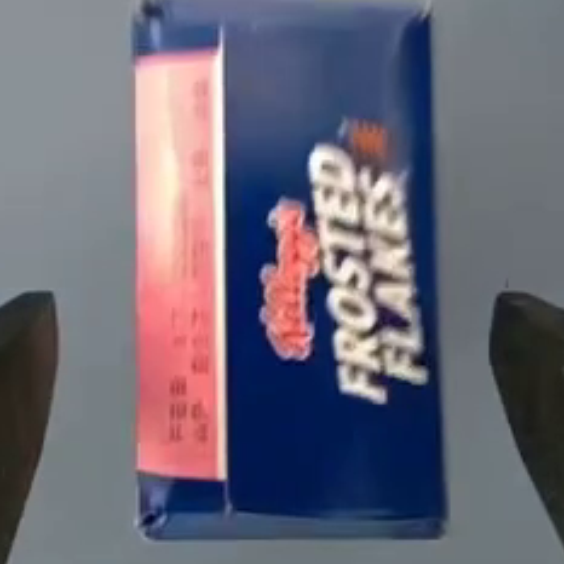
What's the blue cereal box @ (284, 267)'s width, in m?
0.038 meters
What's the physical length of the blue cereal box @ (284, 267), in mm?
68 millimeters
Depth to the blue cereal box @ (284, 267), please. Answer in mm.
98 millimeters
